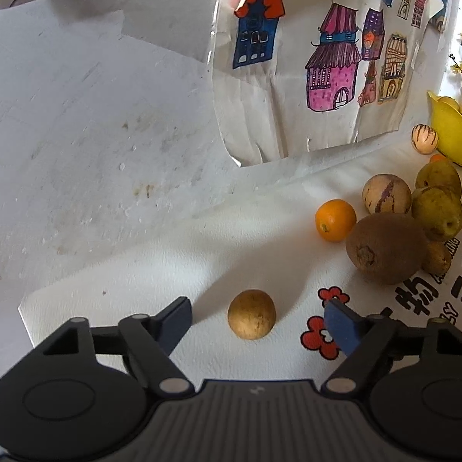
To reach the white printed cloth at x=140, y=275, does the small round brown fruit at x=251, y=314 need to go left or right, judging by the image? left
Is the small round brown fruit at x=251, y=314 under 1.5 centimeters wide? nope
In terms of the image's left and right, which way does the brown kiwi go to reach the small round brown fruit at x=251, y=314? left
